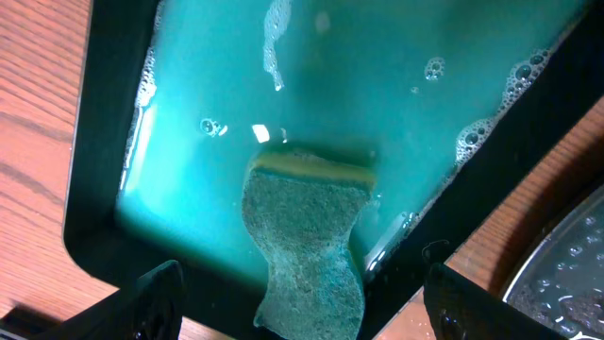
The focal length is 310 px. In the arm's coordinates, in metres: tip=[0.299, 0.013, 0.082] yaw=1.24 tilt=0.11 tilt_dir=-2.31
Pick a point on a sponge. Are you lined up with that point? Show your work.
Sponge: at (307, 193)
Where the gripper would land: (314, 195)
Gap right in the image ≈ -0.003 m
Gap up in the image ≈ 0.001 m
Image right, in the arm's axes = (cos(yaw), sin(yaw)) = (cos(1.24), sin(1.24)) = (0.325, 0.946)
Image up, in the arm's axes = (-sin(yaw), cos(yaw)) = (-0.946, 0.325)
Move = gap right × image right + gap up × image up = -0.003 × (0.325, 0.946) + 0.001 × (-0.946, 0.325) = (-0.002, -0.003) m
Goal = tip + move = (0.299, 0.013) + (-0.002, -0.003) = (0.297, 0.010) m
Length of the move = √((-0.002)² + (-0.003)²) = 0.004 m
Lined up (within 0.02 m)? 0.004 < 0.02, so yes
